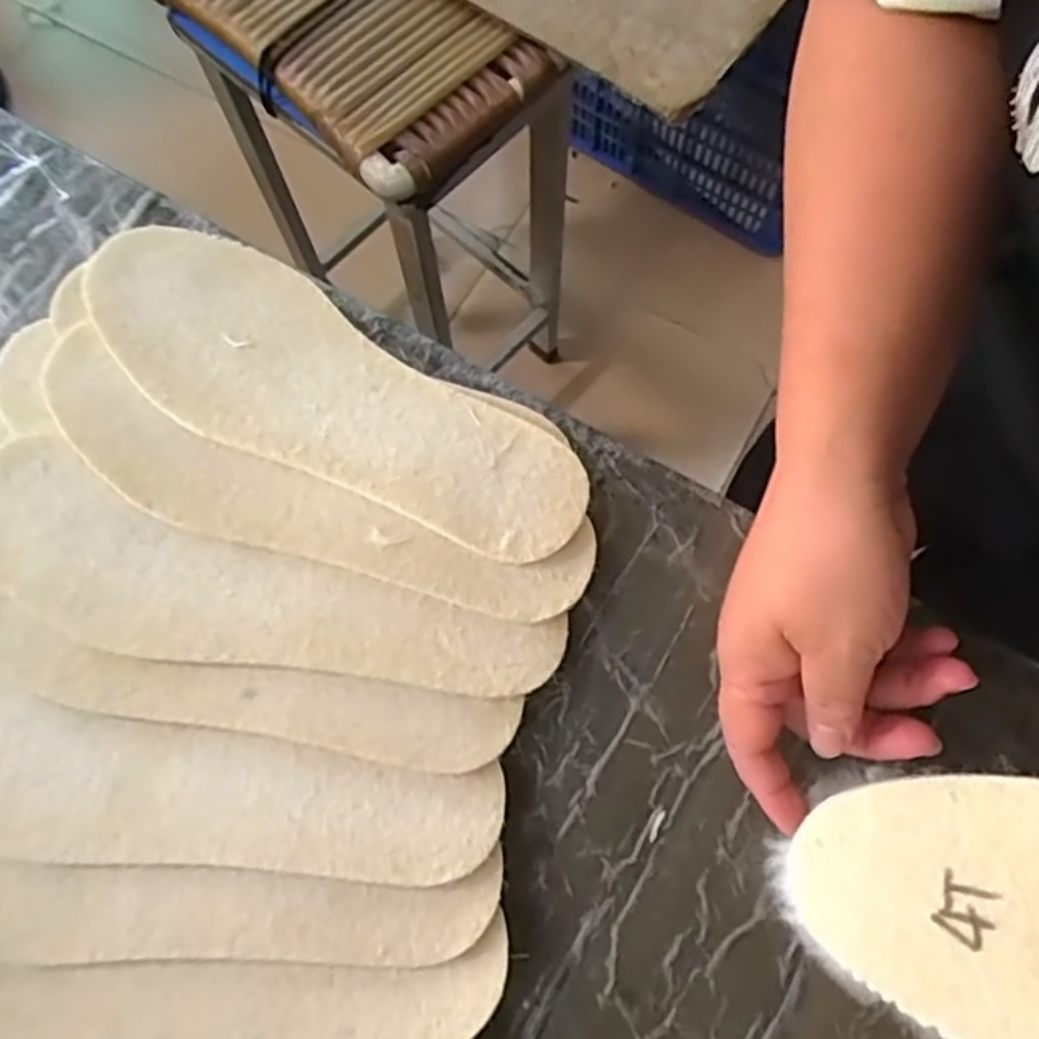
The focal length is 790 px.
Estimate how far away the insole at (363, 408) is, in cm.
35.2
